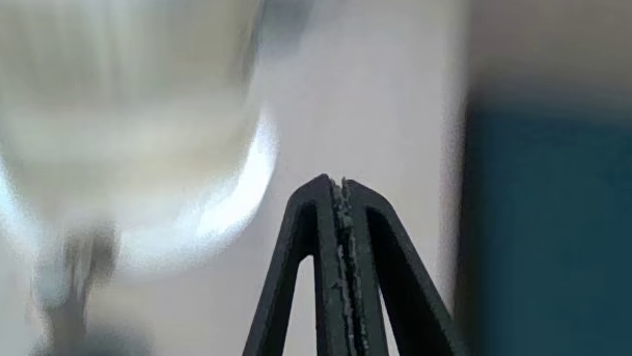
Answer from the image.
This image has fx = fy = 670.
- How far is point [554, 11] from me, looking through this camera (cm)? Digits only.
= 144.5
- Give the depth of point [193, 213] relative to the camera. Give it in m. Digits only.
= 0.439
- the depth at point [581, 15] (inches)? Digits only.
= 56.9
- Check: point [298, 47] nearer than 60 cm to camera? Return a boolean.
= False
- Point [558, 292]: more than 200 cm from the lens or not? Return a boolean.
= False
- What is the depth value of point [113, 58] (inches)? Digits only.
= 14.0
